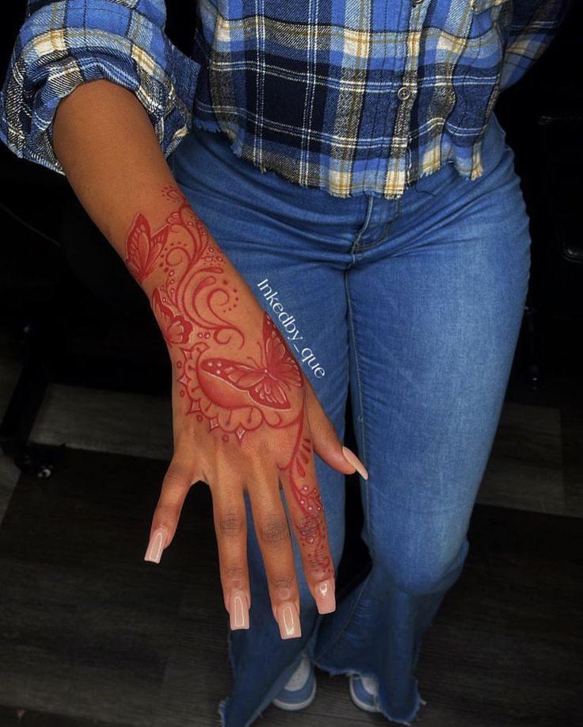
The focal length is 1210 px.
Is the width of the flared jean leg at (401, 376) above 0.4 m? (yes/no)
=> No
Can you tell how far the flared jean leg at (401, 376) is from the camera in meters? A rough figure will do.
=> 1.8
